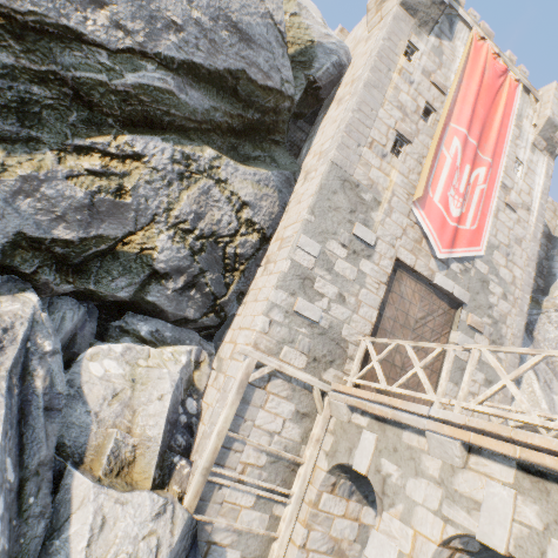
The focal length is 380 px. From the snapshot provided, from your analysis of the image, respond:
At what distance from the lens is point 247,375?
813 cm

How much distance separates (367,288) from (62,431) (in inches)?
286

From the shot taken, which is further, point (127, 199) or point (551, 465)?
point (127, 199)

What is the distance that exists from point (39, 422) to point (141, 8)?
26.7ft

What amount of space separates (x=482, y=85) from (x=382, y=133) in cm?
540

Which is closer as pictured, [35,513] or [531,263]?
[35,513]

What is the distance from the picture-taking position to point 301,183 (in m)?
11.1

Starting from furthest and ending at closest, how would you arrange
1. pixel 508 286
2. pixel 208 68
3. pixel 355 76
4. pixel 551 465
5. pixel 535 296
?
pixel 535 296 → pixel 508 286 → pixel 355 76 → pixel 208 68 → pixel 551 465

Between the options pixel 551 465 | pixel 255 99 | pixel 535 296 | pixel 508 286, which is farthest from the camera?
pixel 535 296

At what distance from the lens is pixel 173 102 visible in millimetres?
8732

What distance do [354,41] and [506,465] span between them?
49.6 ft

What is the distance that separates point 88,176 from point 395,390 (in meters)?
7.28

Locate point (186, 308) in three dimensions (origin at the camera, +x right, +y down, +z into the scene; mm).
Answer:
(-2228, 690, 9303)

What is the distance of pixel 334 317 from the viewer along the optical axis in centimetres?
944

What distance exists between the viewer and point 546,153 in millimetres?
14433

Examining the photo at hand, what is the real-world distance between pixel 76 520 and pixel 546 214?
75.8 ft

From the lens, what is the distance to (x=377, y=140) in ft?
35.0

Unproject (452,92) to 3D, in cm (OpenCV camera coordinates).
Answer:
(576, -618, 1188)

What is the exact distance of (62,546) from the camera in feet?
19.1

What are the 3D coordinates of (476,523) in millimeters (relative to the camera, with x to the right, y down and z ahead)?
(2718, 3337, 5155)

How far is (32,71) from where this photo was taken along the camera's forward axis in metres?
6.98

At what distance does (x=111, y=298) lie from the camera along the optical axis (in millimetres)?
8532

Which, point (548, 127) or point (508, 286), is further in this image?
point (548, 127)
